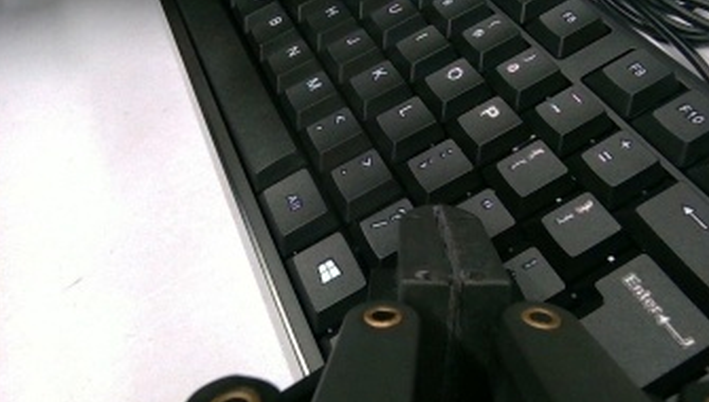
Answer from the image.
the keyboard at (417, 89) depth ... 14.2 cm
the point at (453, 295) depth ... 6.9 cm
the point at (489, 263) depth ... 7.3 cm
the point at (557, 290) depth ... 9.8 cm
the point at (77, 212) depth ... 17.1 cm
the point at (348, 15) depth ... 16.2 cm
